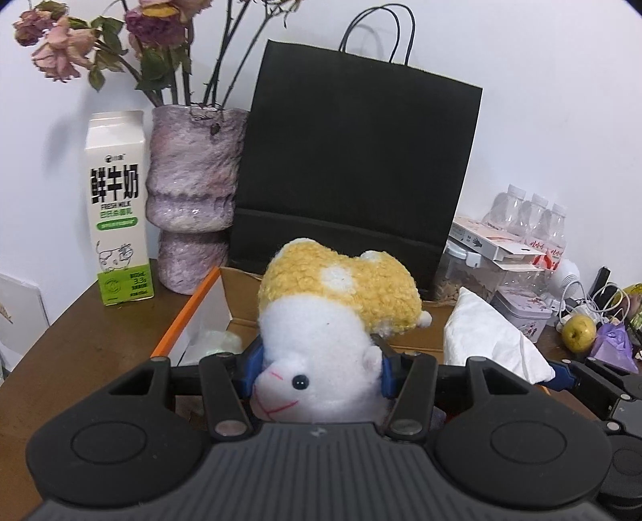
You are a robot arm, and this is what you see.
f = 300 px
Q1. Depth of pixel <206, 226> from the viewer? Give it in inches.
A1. 12.8 inches.

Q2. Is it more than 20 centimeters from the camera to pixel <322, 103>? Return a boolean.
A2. True

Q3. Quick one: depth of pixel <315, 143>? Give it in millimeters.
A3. 304 millimeters.

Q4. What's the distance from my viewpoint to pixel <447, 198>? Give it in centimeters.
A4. 31.7 centimeters.

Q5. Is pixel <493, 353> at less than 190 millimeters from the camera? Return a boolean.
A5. True

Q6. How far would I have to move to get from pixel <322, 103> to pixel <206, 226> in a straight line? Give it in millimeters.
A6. 189 millimeters.

